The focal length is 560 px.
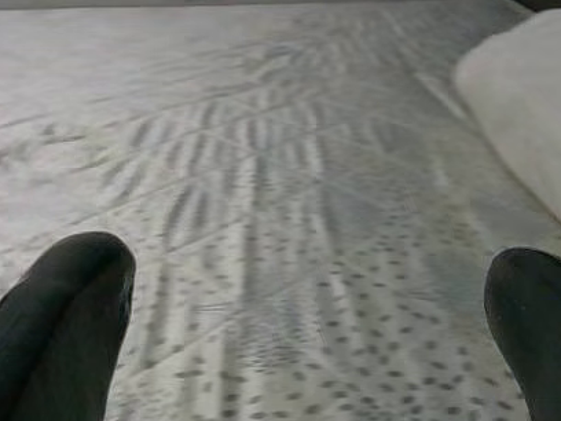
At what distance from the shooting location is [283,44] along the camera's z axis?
1057 mm

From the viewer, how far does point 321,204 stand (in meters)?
0.54

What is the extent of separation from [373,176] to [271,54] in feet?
1.59

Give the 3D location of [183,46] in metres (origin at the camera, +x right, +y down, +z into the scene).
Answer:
(-0.182, -0.308, 1.062)

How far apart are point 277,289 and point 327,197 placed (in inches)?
6.07

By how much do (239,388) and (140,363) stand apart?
2.74 inches

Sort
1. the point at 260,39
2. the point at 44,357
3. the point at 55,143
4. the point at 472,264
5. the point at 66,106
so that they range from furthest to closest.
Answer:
the point at 260,39 → the point at 66,106 → the point at 55,143 → the point at 472,264 → the point at 44,357

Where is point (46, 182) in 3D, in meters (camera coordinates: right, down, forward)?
(-0.248, -0.029, 0.590)

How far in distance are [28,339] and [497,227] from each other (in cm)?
49.4

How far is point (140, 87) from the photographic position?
2.805ft

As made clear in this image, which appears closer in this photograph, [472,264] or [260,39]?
[472,264]

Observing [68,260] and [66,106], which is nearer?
[68,260]

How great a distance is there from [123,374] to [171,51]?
78.5 cm

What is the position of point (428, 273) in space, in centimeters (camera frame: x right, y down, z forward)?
(11.7, 5.0, 44.2)

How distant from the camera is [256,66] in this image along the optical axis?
36.90 inches

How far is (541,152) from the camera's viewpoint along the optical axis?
51.7cm

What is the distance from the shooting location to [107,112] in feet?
2.51

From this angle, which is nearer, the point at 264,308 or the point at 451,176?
the point at 264,308

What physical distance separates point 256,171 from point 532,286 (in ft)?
1.71

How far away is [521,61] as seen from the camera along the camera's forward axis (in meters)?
0.61

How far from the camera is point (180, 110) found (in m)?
0.77

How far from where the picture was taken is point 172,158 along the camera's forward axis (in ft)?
2.08

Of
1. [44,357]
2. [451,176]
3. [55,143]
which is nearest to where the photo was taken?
[44,357]
